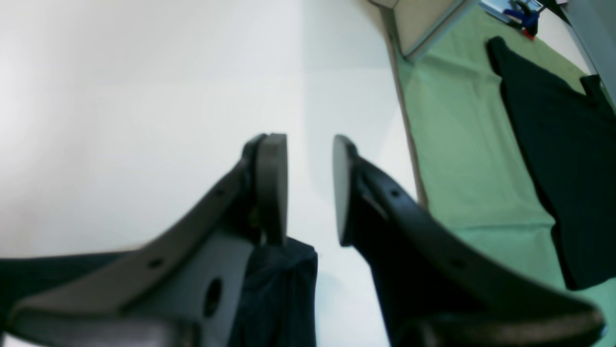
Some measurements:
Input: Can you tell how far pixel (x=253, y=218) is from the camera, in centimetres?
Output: 9.4 centimetres.
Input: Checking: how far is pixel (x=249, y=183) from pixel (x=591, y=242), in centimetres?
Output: 55.6 centimetres.
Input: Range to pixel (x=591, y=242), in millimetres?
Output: 396 millimetres.
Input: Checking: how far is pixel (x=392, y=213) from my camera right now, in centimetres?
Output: 7.3 centimetres.
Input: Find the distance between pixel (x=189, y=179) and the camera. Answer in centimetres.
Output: 21.3 centimetres.
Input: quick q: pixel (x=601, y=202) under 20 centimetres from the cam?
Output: Nope.
